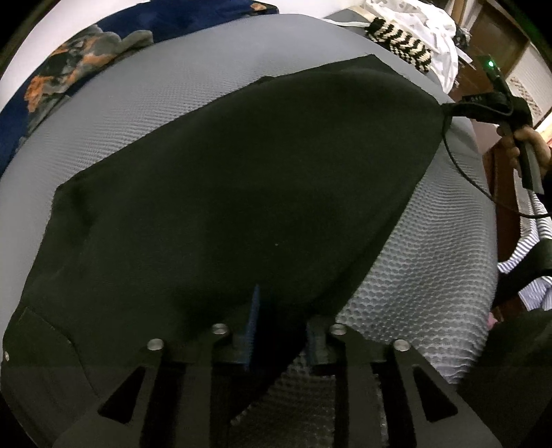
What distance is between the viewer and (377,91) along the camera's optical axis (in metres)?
0.169

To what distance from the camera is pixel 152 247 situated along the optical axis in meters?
0.118

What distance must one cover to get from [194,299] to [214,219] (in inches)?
1.93

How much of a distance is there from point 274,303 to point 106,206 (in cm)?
14.7

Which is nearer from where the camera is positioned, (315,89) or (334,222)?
(334,222)

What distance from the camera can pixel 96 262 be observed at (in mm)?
111

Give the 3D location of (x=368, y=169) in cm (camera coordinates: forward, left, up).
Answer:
(15.0, -7.3, 5.0)

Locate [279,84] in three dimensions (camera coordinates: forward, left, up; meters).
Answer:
(0.156, -0.004, 0.133)

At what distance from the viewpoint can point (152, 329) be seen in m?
0.103

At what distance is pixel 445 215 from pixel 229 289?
211 millimetres

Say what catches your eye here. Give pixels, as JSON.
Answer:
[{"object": "black cable", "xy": [483, 192]}, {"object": "grey mesh mat", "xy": [431, 259]}, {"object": "dark blue floral cloth", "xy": [69, 75]}]

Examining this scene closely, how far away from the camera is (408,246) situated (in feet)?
0.494

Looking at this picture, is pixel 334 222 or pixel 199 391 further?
pixel 334 222

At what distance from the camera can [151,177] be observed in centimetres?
13.2

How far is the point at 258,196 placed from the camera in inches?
5.23

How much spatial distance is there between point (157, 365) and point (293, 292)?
3.22 inches

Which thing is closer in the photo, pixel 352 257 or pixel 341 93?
pixel 352 257

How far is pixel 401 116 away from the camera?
175mm
